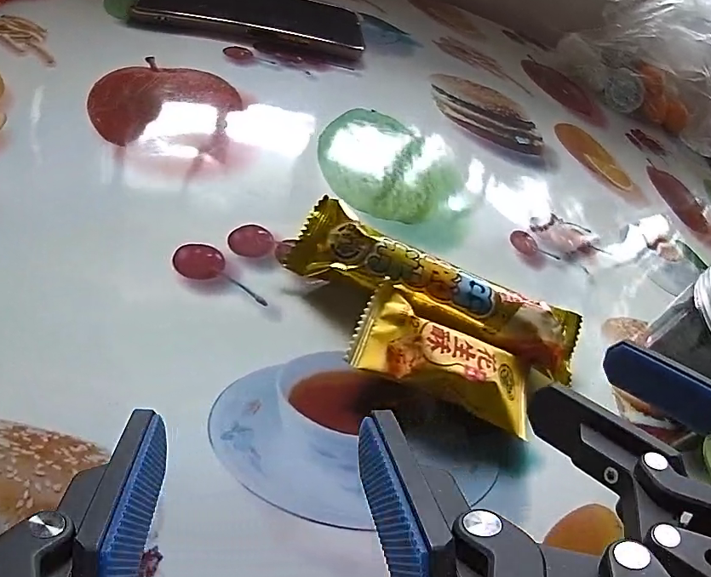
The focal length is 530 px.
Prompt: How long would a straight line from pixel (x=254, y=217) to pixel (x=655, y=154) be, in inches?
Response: Around 17.5 in

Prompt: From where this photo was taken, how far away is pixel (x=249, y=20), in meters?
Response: Around 0.317 m

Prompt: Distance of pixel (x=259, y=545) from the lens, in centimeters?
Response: Around 14.6 cm

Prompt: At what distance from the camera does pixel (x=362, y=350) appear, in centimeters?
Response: Around 18.9 cm

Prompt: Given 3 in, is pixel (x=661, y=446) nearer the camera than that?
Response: No

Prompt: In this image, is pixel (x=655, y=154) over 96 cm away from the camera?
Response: No

